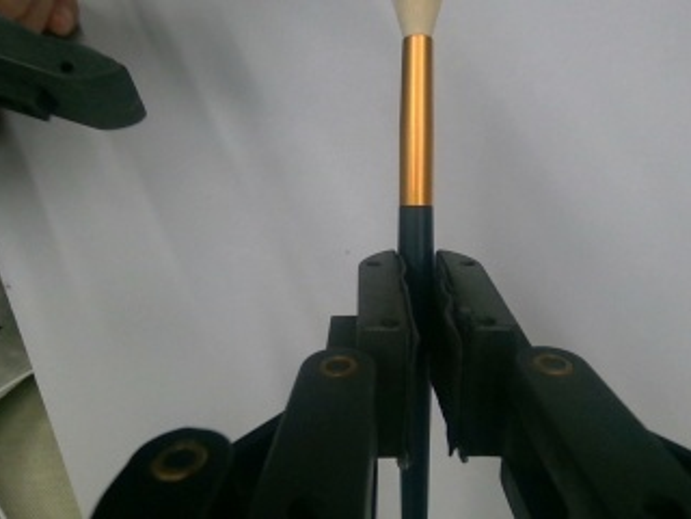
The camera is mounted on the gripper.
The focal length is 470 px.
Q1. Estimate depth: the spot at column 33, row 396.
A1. 9 in

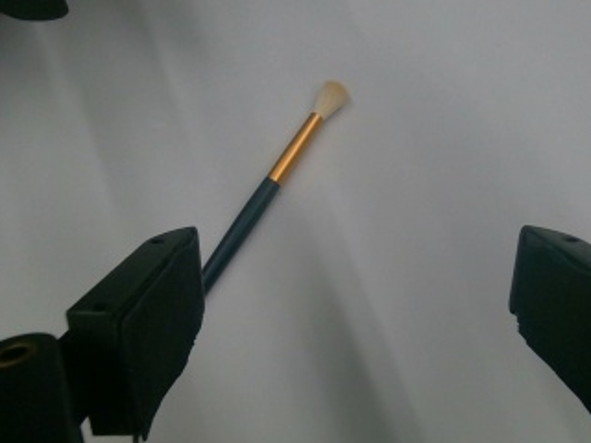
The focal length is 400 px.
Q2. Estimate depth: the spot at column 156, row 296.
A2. 3 in

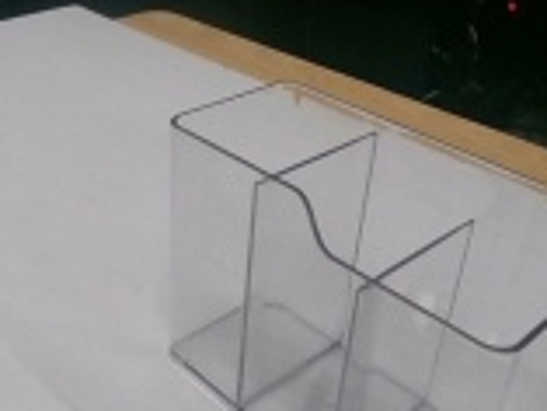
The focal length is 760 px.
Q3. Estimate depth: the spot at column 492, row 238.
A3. 10 in

